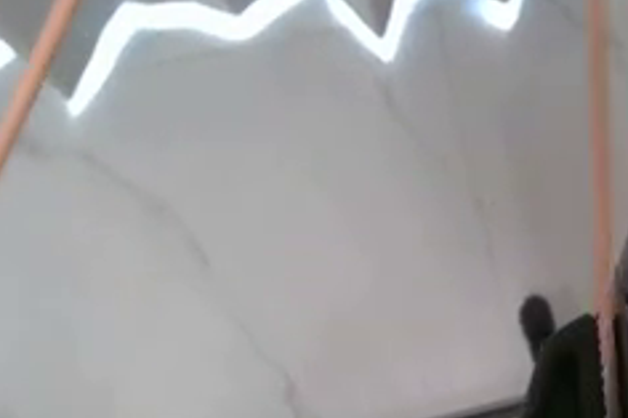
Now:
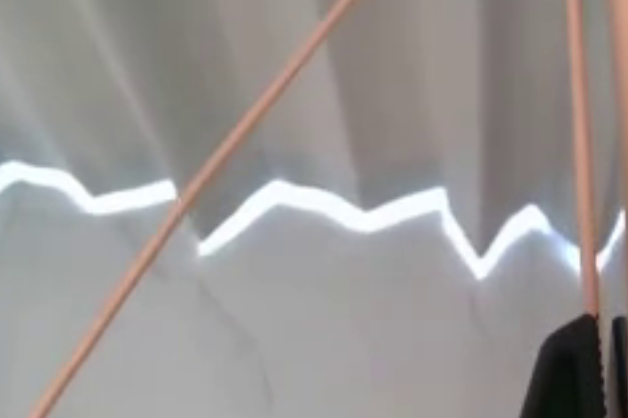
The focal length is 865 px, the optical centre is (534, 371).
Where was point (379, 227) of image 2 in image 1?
[258, 29]
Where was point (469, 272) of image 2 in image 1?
[373, 58]
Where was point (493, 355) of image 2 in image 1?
[427, 149]
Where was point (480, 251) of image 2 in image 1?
[378, 29]
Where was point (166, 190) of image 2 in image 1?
[1, 51]
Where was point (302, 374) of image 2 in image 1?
[230, 225]
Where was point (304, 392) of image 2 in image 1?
[239, 244]
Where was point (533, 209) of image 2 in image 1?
out of view
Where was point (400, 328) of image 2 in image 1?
[318, 146]
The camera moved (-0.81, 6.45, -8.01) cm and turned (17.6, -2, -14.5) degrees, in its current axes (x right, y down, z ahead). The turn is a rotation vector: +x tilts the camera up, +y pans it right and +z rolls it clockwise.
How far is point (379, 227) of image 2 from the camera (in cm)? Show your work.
Same point in image 1: (258, 29)
Lens distortion: small
With the camera's turn undone = (258, 29) rotated by (-17.6, 2, 14.5) degrees = (365, 262)
Shift in y = 262 - 227 = 35 px
Pixels from centre = 262 - 371 = -109 px
Depth = (focal length * move down - pixels from centre * move ahead) / shift = (865 * 6.45 - (-109) * (-8.01)) / 35 = (5579.25 - 873.09) / 35 = 4706.16 / 35 = 134.5 cm
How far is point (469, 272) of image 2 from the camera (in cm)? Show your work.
Same point in image 1: (373, 58)
Lens distortion: small
With the camera's turn undone = (373, 58) rotated by (-17.6, 2, 14.5) degrees = (459, 311)
Shift in y = 311 - 272 = 39 px
Pixels from centre = 311 - 371 = -60 px
Depth = (focal length * move down - pixels from centre * move ahead) / shift = (865 * 6.45 - (-60) * (-8.01)) / 39 = (5579.25 - 480.6) / 39 = 5098.65 / 39 = 130.7 cm
